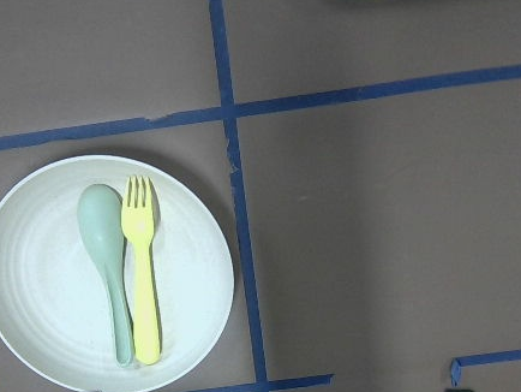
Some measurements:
Quick check: width of the plate (centimetres)? Reply in plain English. 20.0 centimetres, roughly.
Tell me the distance from the viewpoint to the fork. In centimetres, please. Reply in plain English. About 43.3 centimetres from the camera.
How far from the plate at <43, 295> is the fork at <137, 206> (centimetres)? Reply in plain English. Close to 11.5 centimetres.
